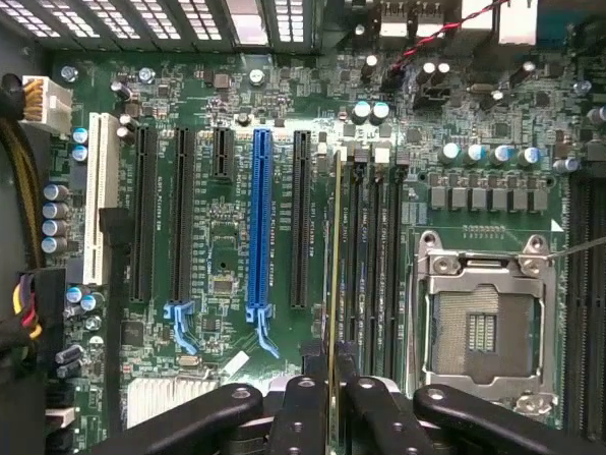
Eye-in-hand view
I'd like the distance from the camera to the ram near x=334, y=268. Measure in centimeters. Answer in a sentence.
From where the picture was taken, the ram near x=334, y=268 is about 20 cm away.
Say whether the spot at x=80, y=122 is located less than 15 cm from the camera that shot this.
no
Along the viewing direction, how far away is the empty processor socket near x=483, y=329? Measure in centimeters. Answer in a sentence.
The empty processor socket near x=483, y=329 is at a depth of 20 cm.
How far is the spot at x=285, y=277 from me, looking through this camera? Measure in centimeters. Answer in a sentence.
The spot at x=285, y=277 is at a depth of 21 cm.
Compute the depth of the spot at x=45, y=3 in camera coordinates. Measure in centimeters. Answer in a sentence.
The picture puts the spot at x=45, y=3 at a depth of 17 cm.
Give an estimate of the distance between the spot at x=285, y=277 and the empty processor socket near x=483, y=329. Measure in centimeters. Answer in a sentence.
Measured in 3D, the distance from the spot at x=285, y=277 to the empty processor socket near x=483, y=329 is 11 cm.
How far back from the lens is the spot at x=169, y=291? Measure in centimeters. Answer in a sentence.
The depth of the spot at x=169, y=291 is 21 cm.
